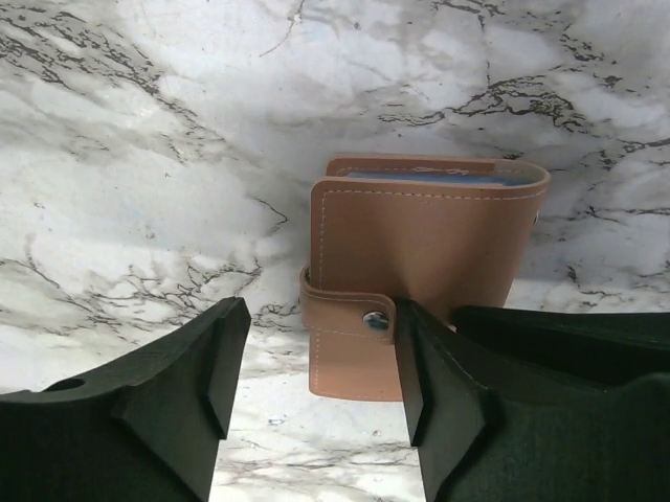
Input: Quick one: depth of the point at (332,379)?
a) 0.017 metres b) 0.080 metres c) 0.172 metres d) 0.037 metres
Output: c
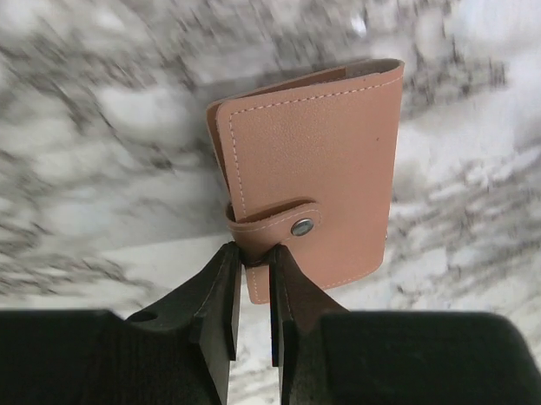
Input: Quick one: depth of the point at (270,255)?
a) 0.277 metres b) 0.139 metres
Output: b
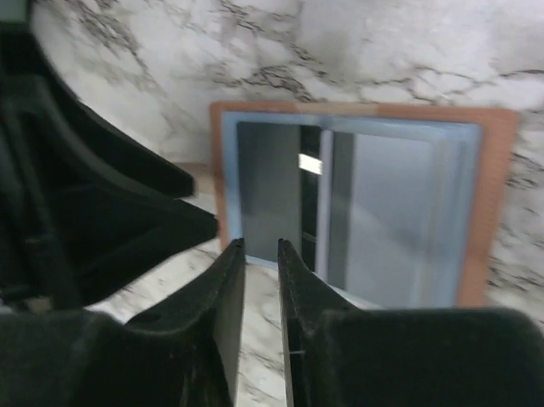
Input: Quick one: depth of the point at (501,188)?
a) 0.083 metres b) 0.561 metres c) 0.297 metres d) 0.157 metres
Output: d
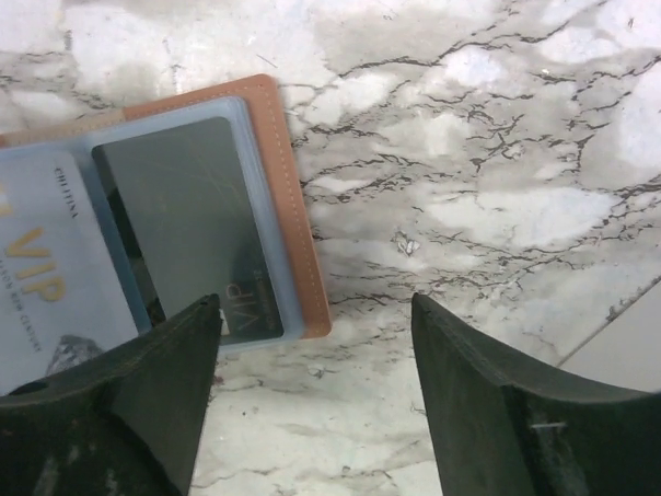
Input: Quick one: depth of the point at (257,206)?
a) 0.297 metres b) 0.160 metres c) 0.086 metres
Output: b
